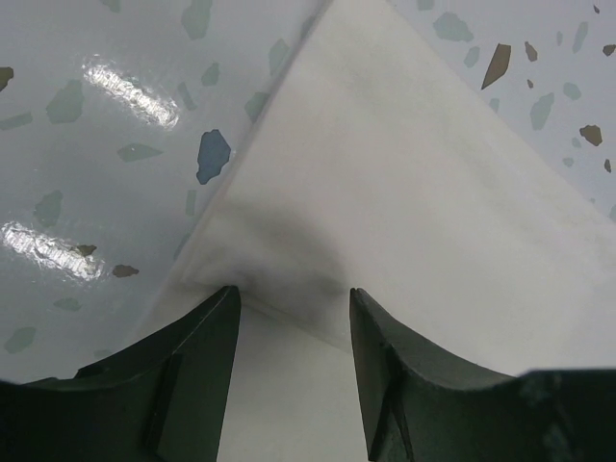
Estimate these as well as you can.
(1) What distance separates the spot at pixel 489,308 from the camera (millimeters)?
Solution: 205 millimeters
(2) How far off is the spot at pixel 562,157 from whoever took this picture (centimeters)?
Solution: 20.9 centimeters
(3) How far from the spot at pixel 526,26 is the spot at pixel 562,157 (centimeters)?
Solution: 7.3 centimeters
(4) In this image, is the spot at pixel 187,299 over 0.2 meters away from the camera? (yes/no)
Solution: No
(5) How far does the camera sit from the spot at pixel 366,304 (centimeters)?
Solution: 11.9 centimeters
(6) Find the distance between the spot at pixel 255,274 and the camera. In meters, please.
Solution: 0.160 meters
